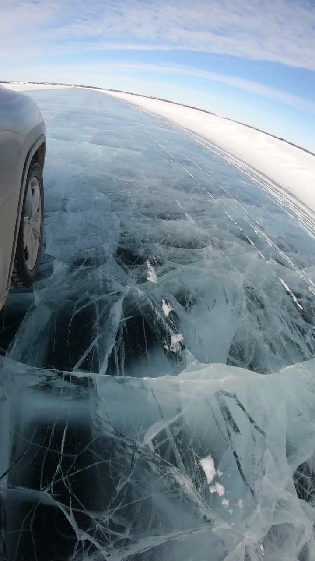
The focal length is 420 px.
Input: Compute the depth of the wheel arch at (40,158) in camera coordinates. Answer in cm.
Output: Its depth is about 238.8 cm.
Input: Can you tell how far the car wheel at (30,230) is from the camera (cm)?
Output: Roughly 217.9 cm.
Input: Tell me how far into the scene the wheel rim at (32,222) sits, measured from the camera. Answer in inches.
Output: Around 87.2 in.
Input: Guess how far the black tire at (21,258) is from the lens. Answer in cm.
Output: Estimated at 201.3 cm.
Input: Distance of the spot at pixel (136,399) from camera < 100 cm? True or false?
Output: False.
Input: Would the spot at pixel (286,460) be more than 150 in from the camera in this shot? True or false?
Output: False.
